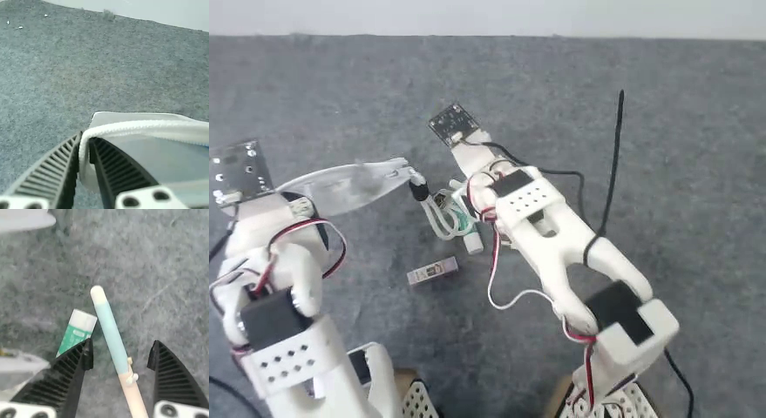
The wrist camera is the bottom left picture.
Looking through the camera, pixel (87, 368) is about twelve centimetres away.
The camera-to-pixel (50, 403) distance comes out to eight centimetres.
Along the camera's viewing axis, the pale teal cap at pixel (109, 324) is sixteen centimetres out.
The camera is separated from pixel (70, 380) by nine centimetres.
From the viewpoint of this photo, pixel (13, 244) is seventeen centimetres away.
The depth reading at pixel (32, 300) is seventeen centimetres.
